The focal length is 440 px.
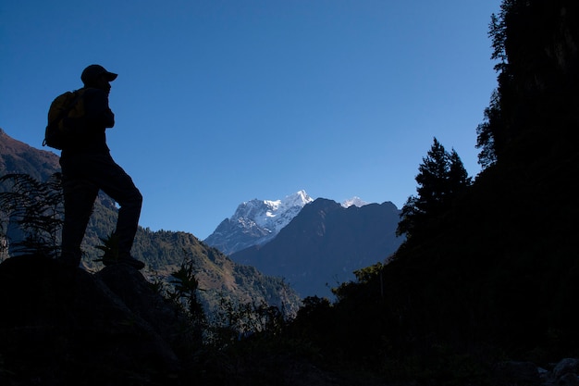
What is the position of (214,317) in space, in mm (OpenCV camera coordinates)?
(-958, 1575, 5625)

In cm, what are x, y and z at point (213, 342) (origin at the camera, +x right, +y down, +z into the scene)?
(-77, 152, 448)

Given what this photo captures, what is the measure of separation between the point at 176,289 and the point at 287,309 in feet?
11.2

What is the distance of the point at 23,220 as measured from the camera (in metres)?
4.64

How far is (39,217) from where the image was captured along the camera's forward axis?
4.65 metres

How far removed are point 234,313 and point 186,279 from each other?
4.57 feet

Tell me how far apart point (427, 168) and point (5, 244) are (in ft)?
99.0

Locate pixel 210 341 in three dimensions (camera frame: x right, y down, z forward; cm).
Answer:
(-81, 151, 452)

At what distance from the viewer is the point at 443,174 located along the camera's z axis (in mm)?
31234

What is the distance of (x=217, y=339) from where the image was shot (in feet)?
15.1

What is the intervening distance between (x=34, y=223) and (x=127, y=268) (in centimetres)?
105

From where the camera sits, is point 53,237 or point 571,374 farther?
point 571,374

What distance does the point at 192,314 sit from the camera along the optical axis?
4668 millimetres

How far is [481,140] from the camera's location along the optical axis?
2018 inches

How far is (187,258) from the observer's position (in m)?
4.73

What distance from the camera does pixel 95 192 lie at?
17.0 feet

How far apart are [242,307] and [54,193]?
273 centimetres

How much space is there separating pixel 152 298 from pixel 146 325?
906 mm

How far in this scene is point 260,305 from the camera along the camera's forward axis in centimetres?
623
